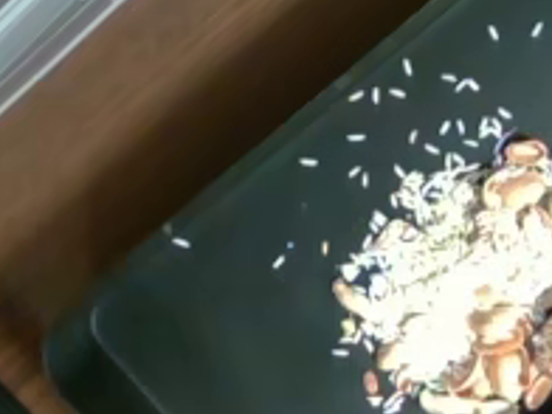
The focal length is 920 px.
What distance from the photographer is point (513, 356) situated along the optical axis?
14.77 inches

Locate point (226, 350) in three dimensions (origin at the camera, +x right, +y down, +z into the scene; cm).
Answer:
(-2.1, 6.1, 39.0)

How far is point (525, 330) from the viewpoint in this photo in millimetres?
373

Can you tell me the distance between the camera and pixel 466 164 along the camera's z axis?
0.37m

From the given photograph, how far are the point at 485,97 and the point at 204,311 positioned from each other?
146 mm

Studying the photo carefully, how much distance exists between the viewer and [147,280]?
0.39 metres

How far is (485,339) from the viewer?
377 millimetres

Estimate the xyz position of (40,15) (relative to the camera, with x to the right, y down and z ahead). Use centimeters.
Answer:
(-7.9, -6.4, 30.6)

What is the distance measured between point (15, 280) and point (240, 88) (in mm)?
125

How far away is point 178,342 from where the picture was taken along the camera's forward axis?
1.281 feet

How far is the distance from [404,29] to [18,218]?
0.18m

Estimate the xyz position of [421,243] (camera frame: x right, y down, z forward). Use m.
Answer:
(0.060, 0.015, 0.376)

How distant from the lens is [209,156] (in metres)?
0.38

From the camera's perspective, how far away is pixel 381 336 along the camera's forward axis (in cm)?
38.4

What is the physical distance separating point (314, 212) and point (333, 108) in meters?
0.04

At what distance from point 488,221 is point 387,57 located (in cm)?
7.8

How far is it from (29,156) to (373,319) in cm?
15.8

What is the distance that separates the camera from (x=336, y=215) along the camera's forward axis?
0.38 metres
